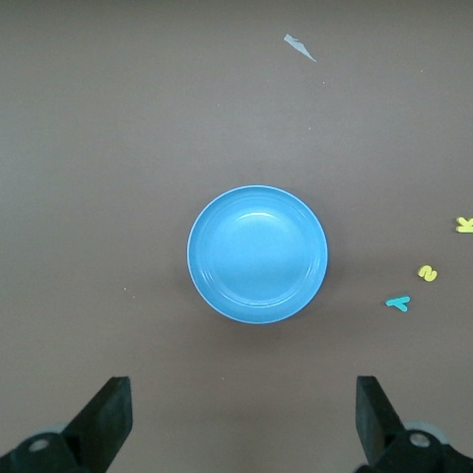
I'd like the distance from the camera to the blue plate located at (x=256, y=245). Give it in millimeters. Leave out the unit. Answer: 555
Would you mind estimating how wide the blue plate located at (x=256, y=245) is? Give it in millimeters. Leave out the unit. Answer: 198
